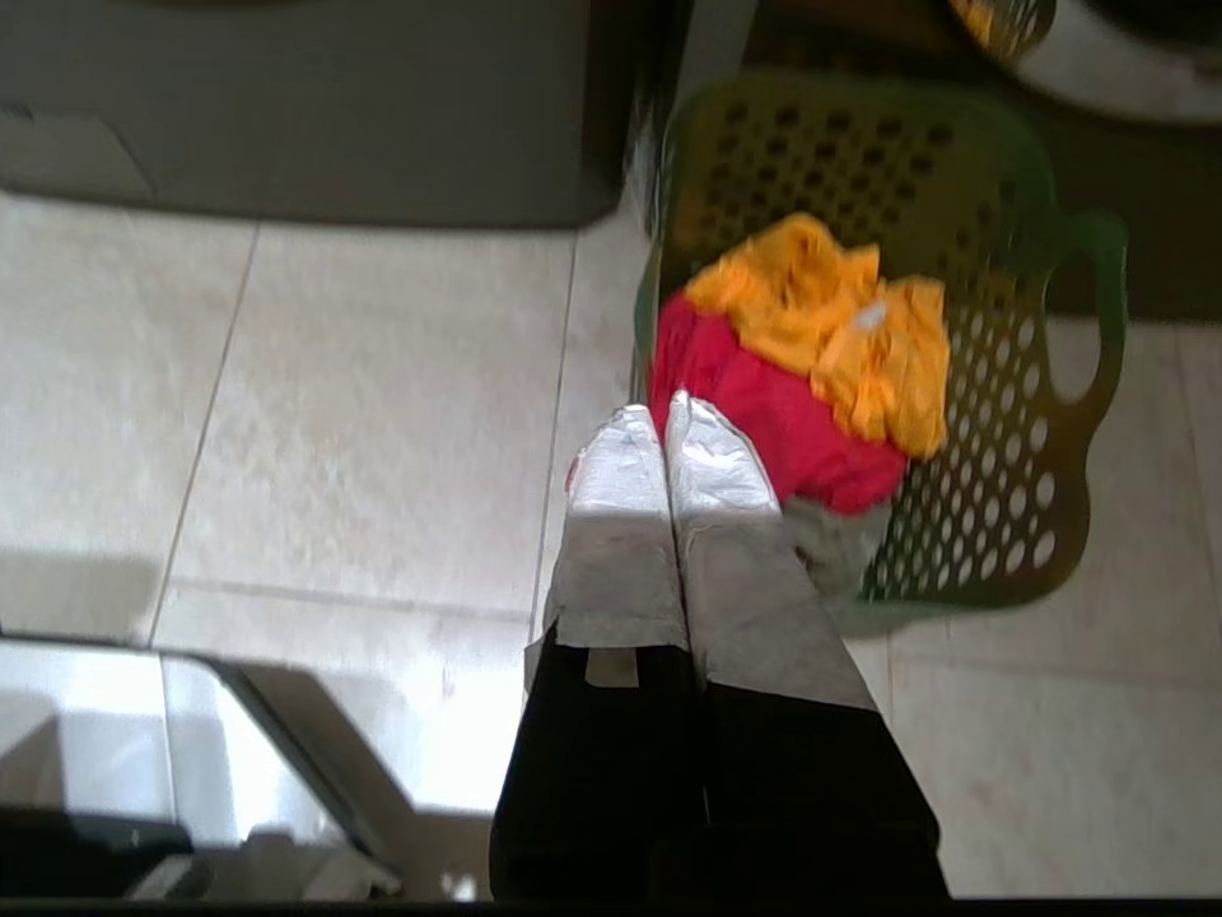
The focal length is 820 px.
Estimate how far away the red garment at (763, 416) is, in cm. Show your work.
Actual size ≈ 23.1 cm
Opposite edges: (657, 358), (895, 488)
Size in the image = √((895 - 657)² + (488 - 358)²) = 271 px
Distance = focal length · actual size / size in the image = 820 · 23.1 / 271 = 69.9 cm
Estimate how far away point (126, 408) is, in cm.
80.3
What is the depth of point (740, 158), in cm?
66.0
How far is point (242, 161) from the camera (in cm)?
78.0
